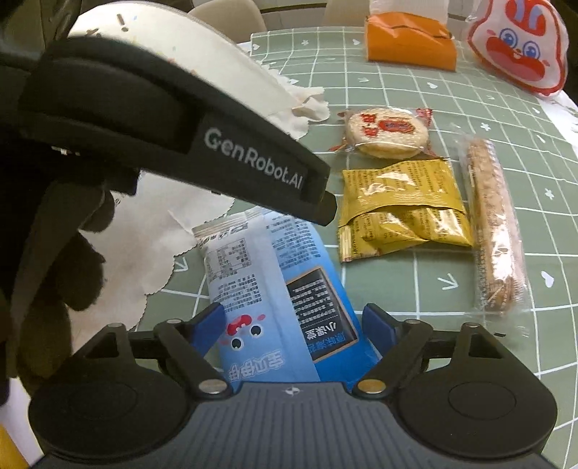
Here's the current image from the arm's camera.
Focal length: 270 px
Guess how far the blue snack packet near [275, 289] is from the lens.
Roughly 158 millimeters.

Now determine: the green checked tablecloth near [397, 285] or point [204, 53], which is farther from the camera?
Point [204, 53].

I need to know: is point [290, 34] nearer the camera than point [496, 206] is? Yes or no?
No.

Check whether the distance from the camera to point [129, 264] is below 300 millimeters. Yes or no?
Yes.

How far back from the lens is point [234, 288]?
Roughly 163 millimeters.

